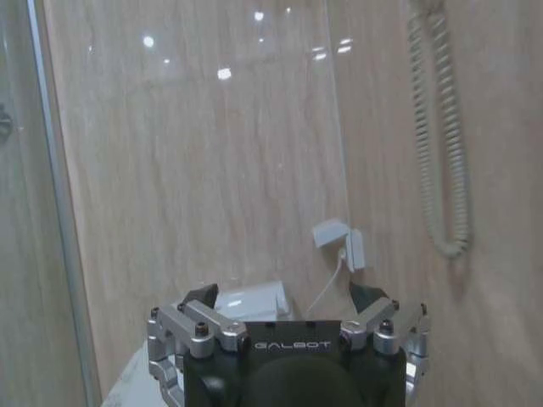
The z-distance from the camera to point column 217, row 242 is 84.9cm.
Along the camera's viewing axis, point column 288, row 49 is 82.3cm out.
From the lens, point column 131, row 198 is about 84.0cm away.
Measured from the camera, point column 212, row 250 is 84.9cm away.
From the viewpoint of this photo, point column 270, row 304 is 78.6cm away.
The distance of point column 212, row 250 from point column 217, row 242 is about 2.4cm.
